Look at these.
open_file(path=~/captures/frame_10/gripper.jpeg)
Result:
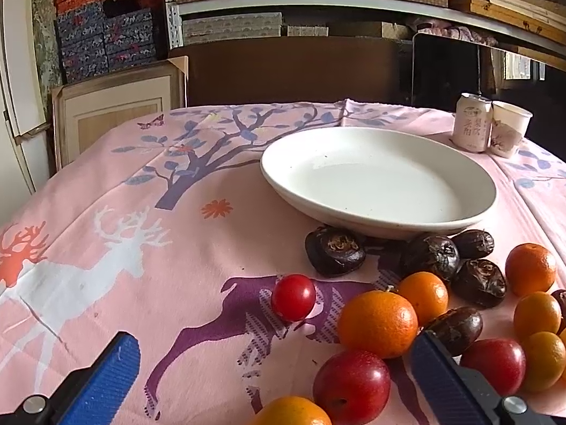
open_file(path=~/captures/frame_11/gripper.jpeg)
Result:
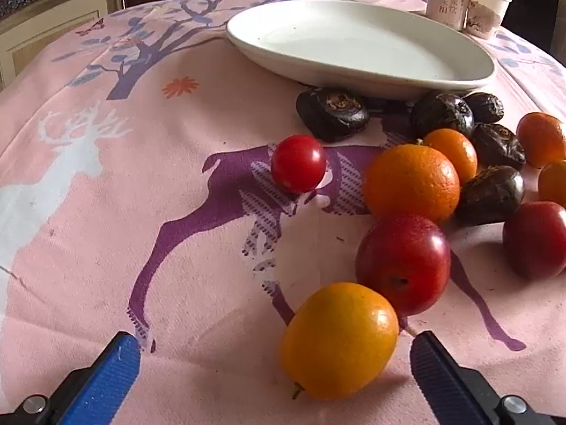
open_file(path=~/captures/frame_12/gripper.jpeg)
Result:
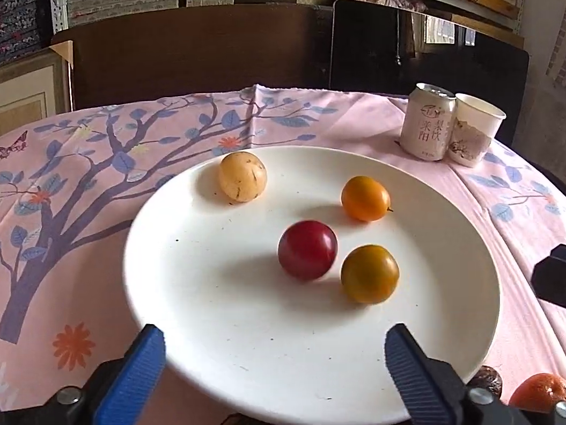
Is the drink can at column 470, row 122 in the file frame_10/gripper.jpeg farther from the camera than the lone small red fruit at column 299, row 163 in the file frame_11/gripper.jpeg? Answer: Yep
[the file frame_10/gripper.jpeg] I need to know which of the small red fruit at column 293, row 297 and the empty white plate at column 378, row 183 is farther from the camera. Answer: The empty white plate
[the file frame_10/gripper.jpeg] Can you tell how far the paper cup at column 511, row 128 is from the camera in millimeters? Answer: 406 millimetres
